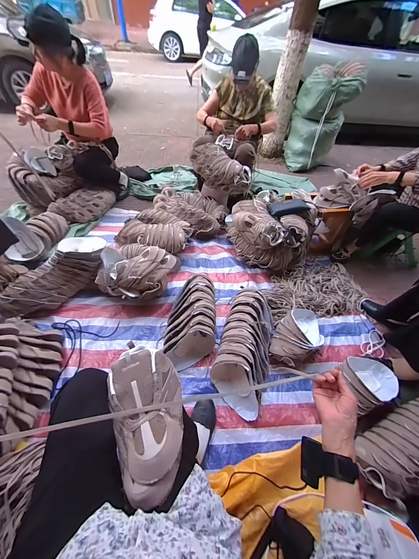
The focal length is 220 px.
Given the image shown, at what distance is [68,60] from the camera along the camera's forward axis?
1.280 m

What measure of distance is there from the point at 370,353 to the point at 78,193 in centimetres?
208.9

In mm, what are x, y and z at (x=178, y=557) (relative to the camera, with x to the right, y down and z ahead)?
(-37, 336, 263)

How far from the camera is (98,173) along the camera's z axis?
1.698 meters

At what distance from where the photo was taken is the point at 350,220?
4.511 feet

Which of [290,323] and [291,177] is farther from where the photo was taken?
[291,177]

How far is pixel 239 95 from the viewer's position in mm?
1602

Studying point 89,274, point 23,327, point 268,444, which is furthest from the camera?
point 89,274

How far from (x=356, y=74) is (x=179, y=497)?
9.991 feet

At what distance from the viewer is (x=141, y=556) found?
0.246m

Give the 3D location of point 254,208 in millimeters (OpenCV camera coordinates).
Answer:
(264, -416, 1279)

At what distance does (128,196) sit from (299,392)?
6.183 ft

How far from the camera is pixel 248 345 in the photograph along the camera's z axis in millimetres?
888

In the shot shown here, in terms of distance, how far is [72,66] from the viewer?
1307mm

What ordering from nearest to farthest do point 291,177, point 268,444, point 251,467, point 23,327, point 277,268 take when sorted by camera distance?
1. point 251,467
2. point 268,444
3. point 23,327
4. point 277,268
5. point 291,177

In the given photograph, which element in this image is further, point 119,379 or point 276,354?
point 276,354

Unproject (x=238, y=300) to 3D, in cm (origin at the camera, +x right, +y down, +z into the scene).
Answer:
(14.4, 10.5, 108.4)

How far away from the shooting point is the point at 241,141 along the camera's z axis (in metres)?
1.615

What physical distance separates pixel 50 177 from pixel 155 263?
1.094 metres

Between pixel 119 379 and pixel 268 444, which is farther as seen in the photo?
pixel 268 444

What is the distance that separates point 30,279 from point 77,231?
0.564 metres

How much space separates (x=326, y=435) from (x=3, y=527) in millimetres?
772

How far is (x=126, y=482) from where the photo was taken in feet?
1.304
